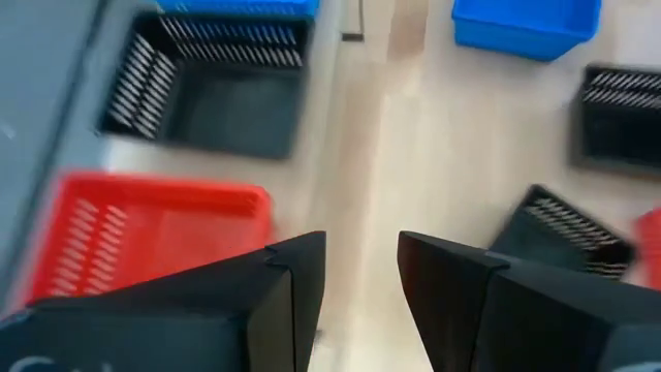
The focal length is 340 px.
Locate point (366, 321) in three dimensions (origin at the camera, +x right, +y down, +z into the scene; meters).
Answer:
(0.036, 0.147, 0.368)

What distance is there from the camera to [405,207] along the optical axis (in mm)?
401

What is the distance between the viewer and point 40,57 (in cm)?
54.0

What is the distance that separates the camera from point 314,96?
29.8cm

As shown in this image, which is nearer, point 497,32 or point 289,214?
point 289,214

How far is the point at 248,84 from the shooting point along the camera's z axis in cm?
43.7

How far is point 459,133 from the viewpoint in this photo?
42.1 cm

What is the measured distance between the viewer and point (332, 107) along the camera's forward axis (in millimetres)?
451

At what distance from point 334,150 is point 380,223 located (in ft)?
0.366

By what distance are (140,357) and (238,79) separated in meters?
0.448

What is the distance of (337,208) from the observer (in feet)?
1.343

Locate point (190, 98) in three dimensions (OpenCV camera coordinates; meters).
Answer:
(-0.191, -0.120, 0.444)

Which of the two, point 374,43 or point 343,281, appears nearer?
point 343,281

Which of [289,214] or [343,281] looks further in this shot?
[343,281]

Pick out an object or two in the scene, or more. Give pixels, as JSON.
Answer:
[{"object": "red basket", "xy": [145, 227]}]

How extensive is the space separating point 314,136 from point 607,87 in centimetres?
36.1

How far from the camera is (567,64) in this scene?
0.433m
